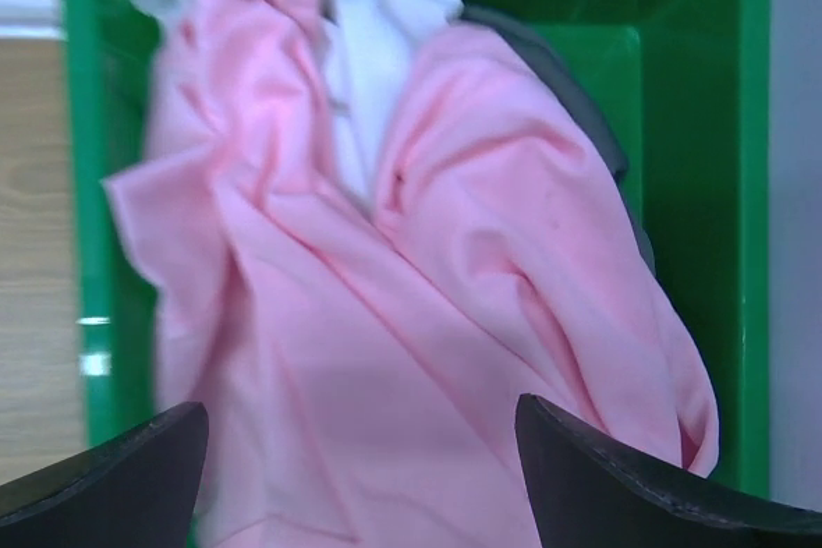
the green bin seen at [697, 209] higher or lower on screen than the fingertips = higher
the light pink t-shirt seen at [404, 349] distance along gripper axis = 2in
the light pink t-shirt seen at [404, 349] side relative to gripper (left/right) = right
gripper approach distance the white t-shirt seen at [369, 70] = 5in
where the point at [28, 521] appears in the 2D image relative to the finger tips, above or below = below
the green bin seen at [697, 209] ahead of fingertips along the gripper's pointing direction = 4in
